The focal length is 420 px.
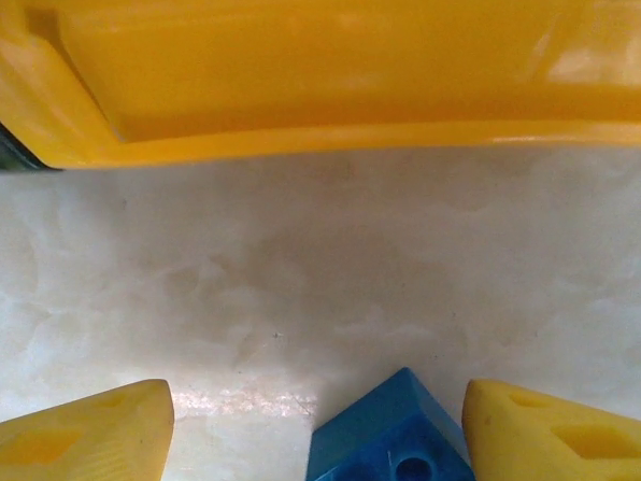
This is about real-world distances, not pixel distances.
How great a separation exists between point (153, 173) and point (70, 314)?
4.4cm

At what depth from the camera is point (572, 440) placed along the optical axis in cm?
7.2

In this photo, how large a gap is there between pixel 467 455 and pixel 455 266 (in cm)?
4.1

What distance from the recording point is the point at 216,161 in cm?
9.9

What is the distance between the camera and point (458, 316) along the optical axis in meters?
0.10

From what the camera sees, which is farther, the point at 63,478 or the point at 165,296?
the point at 165,296

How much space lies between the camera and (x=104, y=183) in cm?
10.2

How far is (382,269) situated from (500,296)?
2.9 centimetres

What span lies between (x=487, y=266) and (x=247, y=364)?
6.4cm

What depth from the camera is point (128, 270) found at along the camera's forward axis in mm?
106

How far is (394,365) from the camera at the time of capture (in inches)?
4.15

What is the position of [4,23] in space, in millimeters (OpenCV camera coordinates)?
(-35, -24, 46)

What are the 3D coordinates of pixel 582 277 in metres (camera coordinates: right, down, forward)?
(0.061, 0.009, 0.098)

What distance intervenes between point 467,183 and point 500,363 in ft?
0.15

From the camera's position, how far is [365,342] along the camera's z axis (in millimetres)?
105

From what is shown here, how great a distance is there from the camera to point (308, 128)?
6.4 centimetres

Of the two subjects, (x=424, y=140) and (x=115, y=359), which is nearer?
(x=424, y=140)

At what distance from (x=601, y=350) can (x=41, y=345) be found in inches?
5.62

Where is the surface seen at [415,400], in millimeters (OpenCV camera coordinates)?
(21, 35, 92)

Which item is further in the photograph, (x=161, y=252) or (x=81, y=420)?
(x=161, y=252)

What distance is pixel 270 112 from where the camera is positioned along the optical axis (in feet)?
0.20
